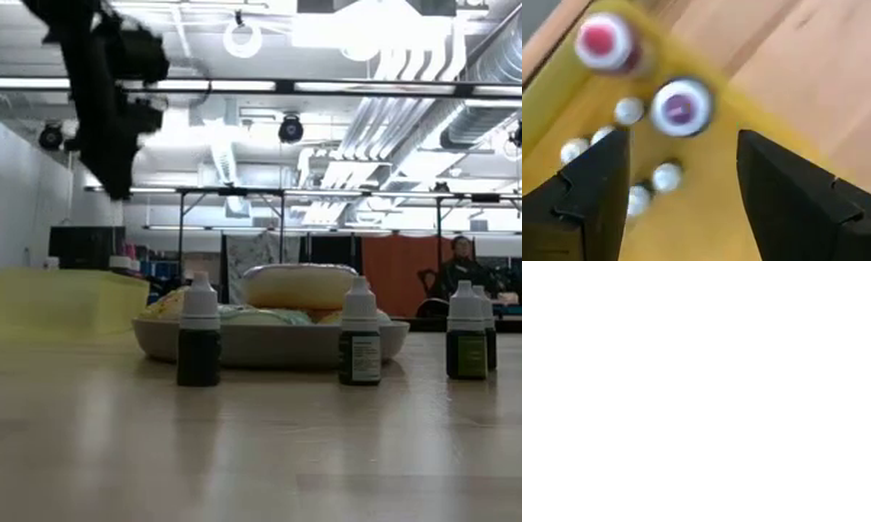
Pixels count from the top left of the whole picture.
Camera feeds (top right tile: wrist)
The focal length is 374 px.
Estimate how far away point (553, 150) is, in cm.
29.9
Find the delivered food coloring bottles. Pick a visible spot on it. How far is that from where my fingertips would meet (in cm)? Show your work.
Where the fingertips would meet: at (690, 148), depth ≈ 11.0 cm
Delivered food coloring bottles: at (631, 108), depth ≈ 25.0 cm
Forward = object depth - fingertip depth = 25.0 - 11.0 = 14.0 cm
Right of the fingertips ≈ -2.6 cm
Down from the fingertips ≈ -0.2 cm
Straight-line distance = √(forward² + right² + down²) = √(14.0² + (-2.6)² + (-0.2)²) = 14.2 cm
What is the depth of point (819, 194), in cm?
6.9
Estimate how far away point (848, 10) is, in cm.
26.6
